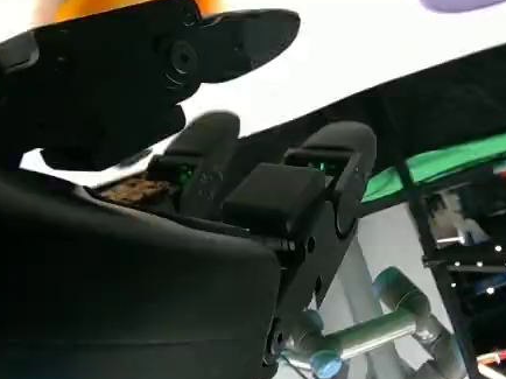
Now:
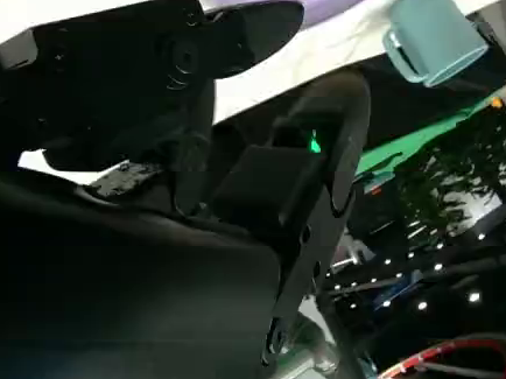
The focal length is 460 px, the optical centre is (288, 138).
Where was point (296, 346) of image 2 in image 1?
[400, 310]
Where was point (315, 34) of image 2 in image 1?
[490, 9]
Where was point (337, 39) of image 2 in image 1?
out of view
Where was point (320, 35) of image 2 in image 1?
[494, 10]
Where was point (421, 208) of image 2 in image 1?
out of view
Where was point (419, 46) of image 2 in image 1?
out of view
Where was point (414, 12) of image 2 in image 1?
out of view
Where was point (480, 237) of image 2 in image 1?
out of view
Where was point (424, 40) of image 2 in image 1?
out of view
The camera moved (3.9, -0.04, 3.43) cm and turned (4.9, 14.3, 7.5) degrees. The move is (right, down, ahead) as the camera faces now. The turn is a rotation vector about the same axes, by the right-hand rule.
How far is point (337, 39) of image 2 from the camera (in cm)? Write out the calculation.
Match in image 1: out of view, so can't triangulate
Depth by eye: about 51.3 cm
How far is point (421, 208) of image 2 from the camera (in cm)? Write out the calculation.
Match in image 1: out of view, so can't triangulate
Depth by eye: about 399.5 cm
